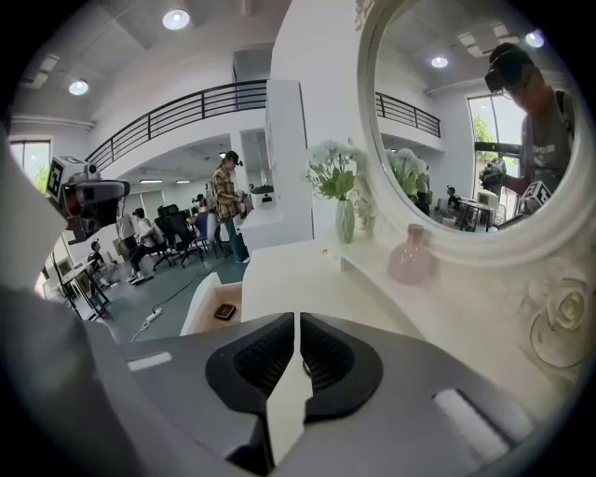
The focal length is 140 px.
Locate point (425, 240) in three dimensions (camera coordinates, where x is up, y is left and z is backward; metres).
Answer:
(0.000, -0.237, -0.210)

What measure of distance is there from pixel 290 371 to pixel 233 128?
3620mm

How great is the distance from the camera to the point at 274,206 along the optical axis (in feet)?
6.805

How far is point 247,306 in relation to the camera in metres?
0.342

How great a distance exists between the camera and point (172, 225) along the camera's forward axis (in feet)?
6.062

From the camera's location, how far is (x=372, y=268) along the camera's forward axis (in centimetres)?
28.7

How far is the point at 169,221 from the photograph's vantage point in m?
1.777

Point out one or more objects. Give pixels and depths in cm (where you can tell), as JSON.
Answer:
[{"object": "flower vase", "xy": [345, 219], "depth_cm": 38.4}, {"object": "mirror", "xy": [466, 122]}]

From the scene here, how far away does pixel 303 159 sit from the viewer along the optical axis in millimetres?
1003

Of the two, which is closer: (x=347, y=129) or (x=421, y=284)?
(x=421, y=284)

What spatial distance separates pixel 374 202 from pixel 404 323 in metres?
0.316

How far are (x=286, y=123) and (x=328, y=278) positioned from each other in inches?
44.03

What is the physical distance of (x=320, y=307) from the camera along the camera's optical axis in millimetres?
313

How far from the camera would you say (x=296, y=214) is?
1151 mm

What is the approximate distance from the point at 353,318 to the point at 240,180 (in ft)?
9.340

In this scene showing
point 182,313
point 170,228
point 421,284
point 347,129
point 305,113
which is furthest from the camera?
point 170,228

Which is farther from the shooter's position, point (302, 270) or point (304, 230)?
point (304, 230)

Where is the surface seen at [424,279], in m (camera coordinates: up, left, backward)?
(-0.076, -0.244, -0.214)
